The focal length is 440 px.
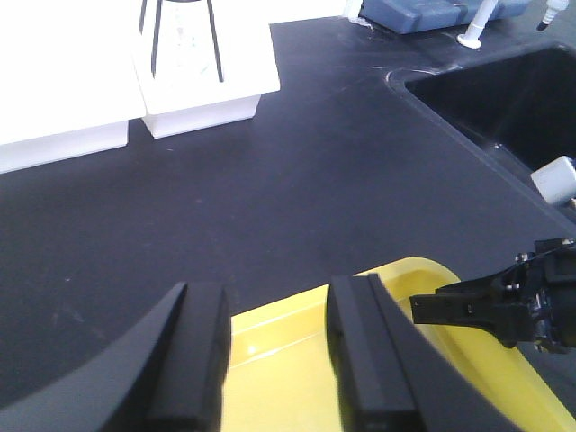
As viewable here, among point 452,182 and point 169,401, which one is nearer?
point 169,401

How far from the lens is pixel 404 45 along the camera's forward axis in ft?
2.548

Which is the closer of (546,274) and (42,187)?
(546,274)

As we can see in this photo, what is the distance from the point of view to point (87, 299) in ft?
1.144

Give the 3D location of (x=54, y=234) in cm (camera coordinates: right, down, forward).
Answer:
(-19.4, 3.2, 38.3)

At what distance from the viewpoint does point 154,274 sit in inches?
14.76

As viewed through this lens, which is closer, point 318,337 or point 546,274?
point 546,274

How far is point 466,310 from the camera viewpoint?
31.2cm

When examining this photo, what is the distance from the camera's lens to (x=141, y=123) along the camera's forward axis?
50.3 cm

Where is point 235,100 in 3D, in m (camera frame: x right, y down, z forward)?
(-0.051, -0.111, 0.505)

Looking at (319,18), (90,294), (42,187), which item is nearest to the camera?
(90,294)

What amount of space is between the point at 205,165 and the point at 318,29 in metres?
0.408

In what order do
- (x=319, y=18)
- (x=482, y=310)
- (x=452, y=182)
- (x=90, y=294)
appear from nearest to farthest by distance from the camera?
(x=482, y=310)
(x=90, y=294)
(x=452, y=182)
(x=319, y=18)

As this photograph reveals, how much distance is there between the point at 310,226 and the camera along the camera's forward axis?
17.53 inches

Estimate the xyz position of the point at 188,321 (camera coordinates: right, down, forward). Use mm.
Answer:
(-20, 27, 97)

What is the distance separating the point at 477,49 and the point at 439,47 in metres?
0.083

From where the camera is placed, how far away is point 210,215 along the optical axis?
1.411ft

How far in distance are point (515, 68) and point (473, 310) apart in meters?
0.736

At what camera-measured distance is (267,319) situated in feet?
1.080

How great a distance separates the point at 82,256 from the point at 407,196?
340mm

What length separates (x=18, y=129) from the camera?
375mm

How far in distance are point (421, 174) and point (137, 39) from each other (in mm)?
350

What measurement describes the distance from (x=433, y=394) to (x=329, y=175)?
1.442ft
